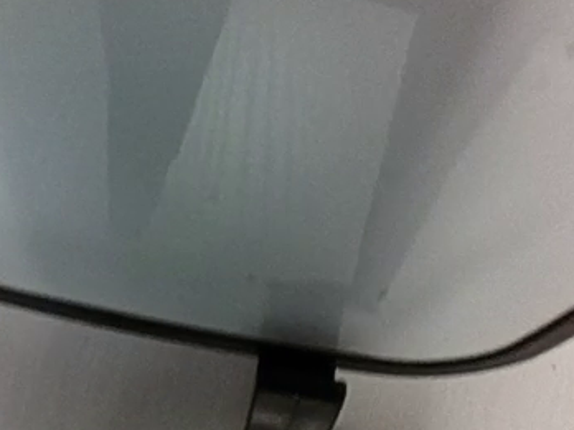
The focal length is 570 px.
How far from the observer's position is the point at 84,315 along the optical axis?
0.346 ft

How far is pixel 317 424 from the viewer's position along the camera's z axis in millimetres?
90

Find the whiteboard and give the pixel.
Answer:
(236,99)

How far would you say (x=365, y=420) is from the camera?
0.109m

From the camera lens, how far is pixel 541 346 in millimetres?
118

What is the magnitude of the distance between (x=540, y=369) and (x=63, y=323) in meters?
0.104

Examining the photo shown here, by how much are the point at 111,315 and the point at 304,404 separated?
42mm

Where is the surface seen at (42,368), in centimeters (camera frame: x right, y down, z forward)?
(-4.6, 3.0, 9.9)

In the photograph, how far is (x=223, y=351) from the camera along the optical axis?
10.7 centimetres

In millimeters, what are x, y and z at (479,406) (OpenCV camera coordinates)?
(42, 41, 115)

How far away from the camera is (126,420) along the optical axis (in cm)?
10.0

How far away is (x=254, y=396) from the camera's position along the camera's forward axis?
97 mm

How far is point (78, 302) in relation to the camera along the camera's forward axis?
10.5cm
